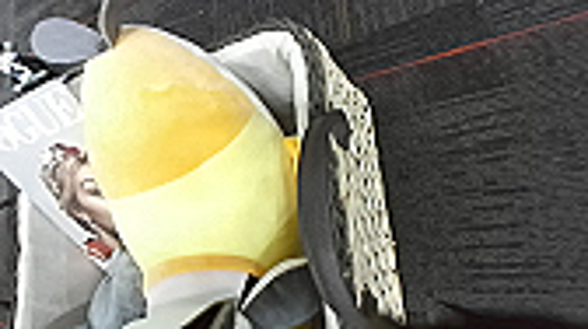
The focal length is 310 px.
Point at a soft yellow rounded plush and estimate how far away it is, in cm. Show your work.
Location: (190, 155)
Edges: (180, 42), (203, 268)
Size in pixels = √((203 - 180)² + (268 - 42)²) = 227 px
Physical size ≈ 15.0 cm
Distance = focal length · physical size / size in pixels = 310 · 15.0 / 227 = 20.5 cm
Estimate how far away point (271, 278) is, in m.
0.199
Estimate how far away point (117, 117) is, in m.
0.188
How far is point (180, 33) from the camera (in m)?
0.519
